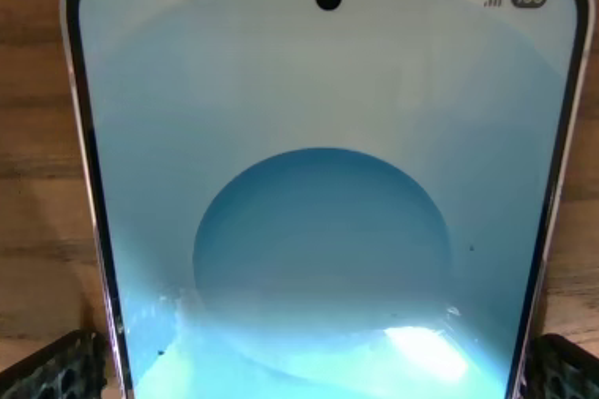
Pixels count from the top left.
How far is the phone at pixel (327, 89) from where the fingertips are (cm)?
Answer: roughly 5.2cm
